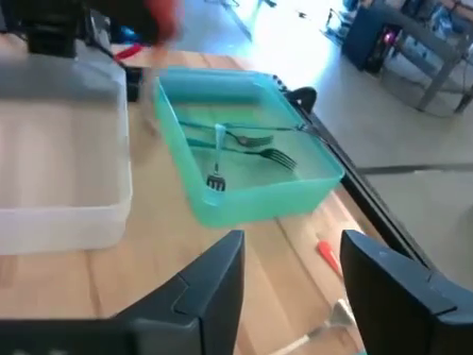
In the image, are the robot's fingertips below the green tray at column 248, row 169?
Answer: Yes.
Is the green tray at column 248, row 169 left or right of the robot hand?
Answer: Left.
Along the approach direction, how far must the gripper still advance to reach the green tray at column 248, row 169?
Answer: 36.4 centimeters.
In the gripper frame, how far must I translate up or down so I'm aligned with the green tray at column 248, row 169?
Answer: 9.0 centimeters down.
